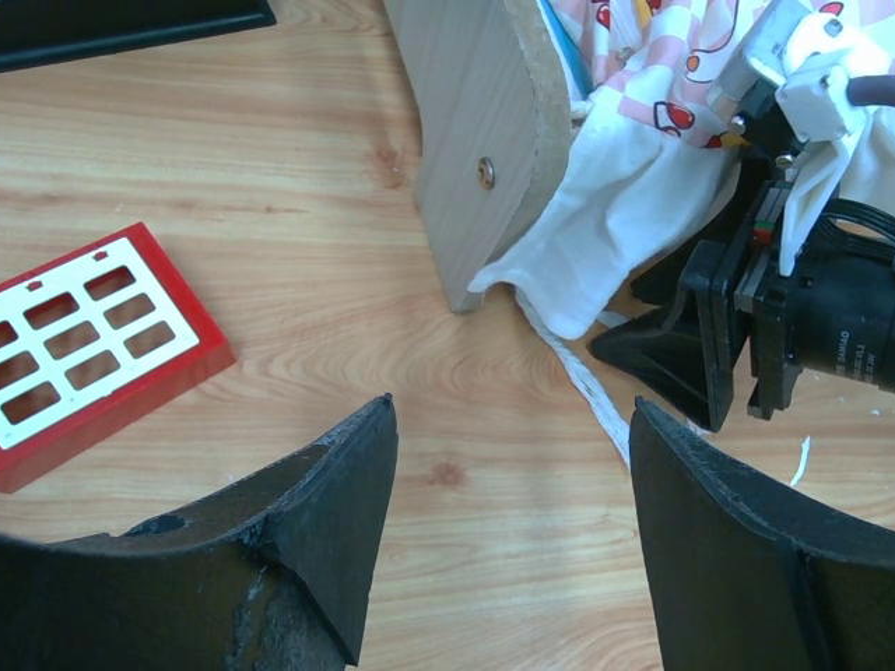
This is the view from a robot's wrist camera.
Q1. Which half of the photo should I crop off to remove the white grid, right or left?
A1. left

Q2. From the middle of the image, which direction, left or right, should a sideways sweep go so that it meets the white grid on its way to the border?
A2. left

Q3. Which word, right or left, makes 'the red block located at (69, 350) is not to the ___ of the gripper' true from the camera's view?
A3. right

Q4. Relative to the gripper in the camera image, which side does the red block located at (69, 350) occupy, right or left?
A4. left

